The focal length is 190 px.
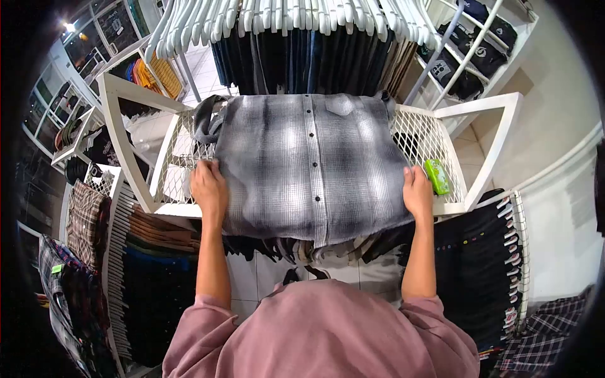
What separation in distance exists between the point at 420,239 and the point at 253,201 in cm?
38.2

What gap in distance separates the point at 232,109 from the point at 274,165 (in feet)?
0.749

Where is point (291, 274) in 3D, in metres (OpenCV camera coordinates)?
(-0.167, 0.652, 1.346)

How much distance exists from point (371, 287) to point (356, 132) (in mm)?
1239

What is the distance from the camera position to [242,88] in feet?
4.411

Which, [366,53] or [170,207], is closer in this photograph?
[170,207]

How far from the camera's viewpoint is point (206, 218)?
0.366 metres

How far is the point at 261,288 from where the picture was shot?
1300 mm

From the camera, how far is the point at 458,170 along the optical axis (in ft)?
1.720

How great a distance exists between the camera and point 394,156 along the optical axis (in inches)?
18.39

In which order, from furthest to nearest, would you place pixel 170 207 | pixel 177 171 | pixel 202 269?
pixel 177 171 → pixel 170 207 → pixel 202 269

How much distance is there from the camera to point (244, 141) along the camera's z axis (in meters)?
0.492

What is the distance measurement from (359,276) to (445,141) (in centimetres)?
119.4

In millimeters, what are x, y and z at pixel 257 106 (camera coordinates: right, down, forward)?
(-171, -248, 541)

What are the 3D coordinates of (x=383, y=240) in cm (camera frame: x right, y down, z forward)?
(26.9, 20.6, 70.0)

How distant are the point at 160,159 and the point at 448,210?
2.917ft

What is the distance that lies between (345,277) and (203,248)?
1281 mm

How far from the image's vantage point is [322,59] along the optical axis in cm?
117.0

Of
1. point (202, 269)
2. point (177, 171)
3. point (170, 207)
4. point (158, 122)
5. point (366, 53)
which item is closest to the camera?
point (202, 269)

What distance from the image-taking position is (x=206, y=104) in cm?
50.6

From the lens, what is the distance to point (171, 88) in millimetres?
1617

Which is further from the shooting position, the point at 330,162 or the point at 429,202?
the point at 330,162

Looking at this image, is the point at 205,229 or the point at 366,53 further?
the point at 366,53
